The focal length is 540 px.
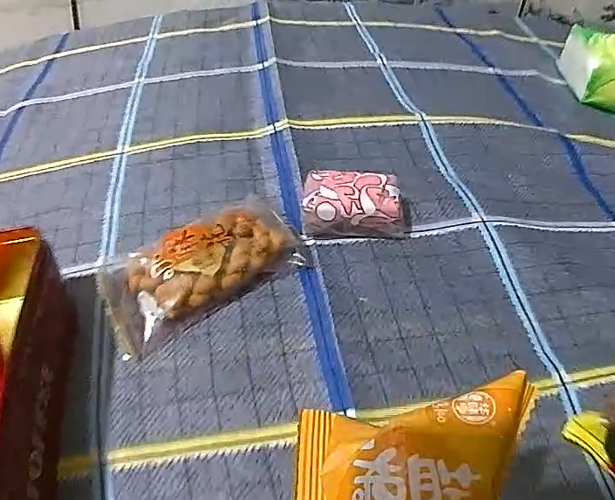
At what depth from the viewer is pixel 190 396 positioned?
219mm

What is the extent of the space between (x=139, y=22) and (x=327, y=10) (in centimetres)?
20.2

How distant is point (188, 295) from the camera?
24.2 cm

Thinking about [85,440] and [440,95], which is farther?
[440,95]

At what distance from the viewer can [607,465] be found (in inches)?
7.49

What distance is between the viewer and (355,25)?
52.4 centimetres

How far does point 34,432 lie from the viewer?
17.9cm

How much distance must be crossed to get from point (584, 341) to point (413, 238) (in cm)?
10.6

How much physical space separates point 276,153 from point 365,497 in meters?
0.272

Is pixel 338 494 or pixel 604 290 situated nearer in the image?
pixel 338 494

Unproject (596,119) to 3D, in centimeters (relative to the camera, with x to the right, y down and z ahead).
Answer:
(24.3, -12.8, 41.9)

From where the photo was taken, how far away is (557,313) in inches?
10.00

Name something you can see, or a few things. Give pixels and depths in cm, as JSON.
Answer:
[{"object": "pink patterned wrapped block", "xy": [354, 205], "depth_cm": 27.3}, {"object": "blue plaid-clothed worktop", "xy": [592, 282], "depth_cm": 27.2}, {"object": "orange snack pouch", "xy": [409, 492], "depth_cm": 9.3}]

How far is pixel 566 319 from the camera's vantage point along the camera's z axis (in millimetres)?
252

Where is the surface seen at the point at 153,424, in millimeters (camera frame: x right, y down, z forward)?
(-66, 68, 209)

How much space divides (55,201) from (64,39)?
1.037ft

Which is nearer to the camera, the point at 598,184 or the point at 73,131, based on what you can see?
the point at 598,184

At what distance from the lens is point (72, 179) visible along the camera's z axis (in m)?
0.331
